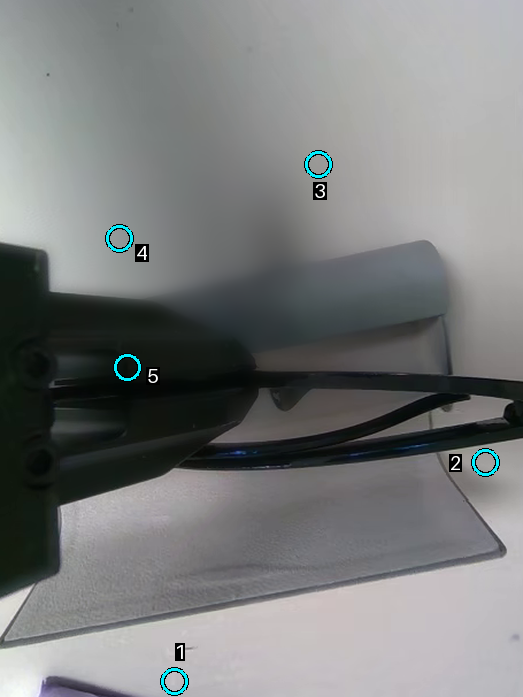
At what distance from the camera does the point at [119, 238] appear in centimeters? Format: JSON {"result_cm": 14.7}
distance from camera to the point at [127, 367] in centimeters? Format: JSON {"result_cm": 8.2}
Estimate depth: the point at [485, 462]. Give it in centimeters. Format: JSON {"result_cm": 17.5}
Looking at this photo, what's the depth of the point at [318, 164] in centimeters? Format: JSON {"result_cm": 14.4}
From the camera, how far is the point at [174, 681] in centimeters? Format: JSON {"result_cm": 19.7}
